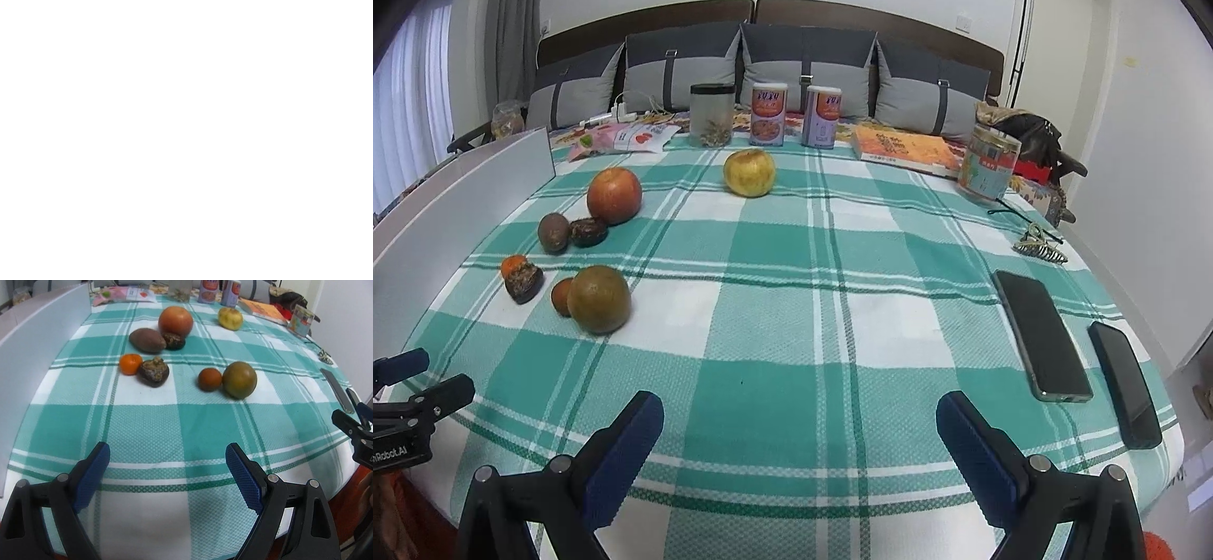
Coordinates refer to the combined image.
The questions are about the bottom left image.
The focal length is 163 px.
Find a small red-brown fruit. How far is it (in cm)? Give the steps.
Pixel: (209, 379)
Edges: (209, 367), (209, 391)
Size in the image = 391 - 367 = 24 px
Physical size: about 3.1 cm
Depth = focal length * physical size / size in the image = 163 * 3.1 / 24 = 21.1 cm
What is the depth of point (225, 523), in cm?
10.6
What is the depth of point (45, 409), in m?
0.172
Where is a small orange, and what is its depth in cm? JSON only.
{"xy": [130, 363], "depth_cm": 21.0}
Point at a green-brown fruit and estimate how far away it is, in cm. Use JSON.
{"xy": [240, 379], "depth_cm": 17.9}
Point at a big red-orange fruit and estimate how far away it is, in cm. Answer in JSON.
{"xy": [175, 321], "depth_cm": 27.0}
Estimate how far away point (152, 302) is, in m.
0.469
